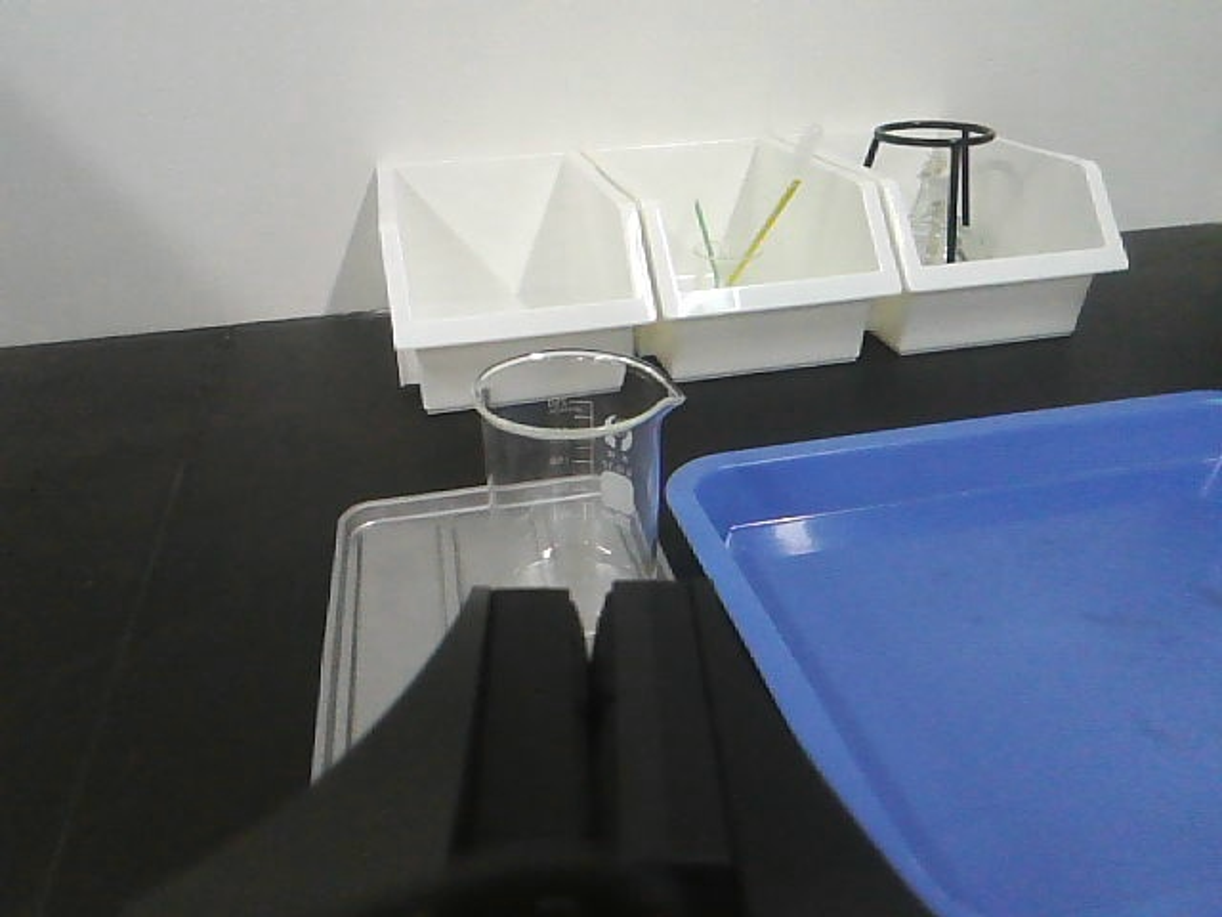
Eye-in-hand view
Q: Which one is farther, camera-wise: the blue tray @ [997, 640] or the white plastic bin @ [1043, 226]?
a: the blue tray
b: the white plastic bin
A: b
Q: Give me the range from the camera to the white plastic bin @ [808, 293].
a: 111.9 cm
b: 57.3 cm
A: b
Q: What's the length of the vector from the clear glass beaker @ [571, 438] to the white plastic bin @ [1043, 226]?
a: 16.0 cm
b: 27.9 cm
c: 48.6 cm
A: c
